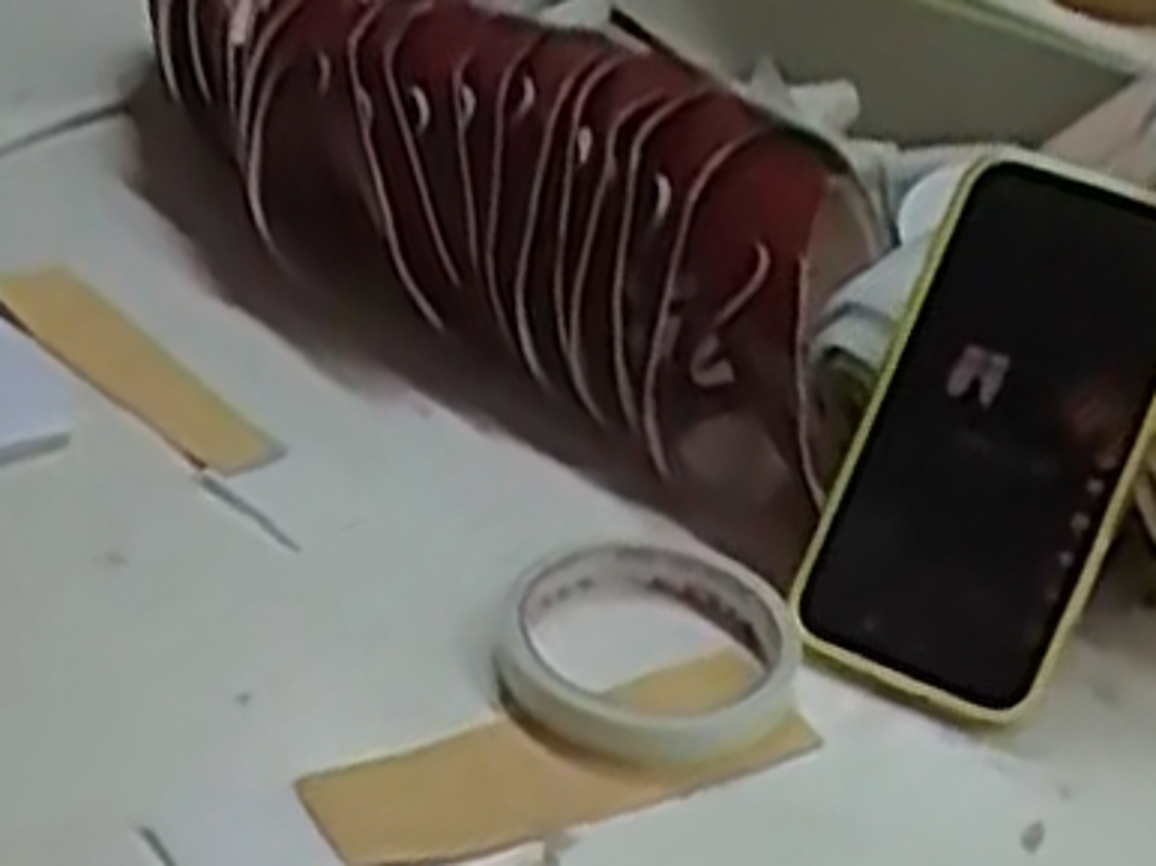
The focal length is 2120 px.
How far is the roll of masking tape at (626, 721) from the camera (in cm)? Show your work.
Edges: (493, 653), (800, 653)
Physical span ≈ 9.3 cm
Span in the image = 800 - 493 = 307 px
Distance = focal length × physical span / span in the image = 2120 × 9.3 / 307 = 64.2 cm
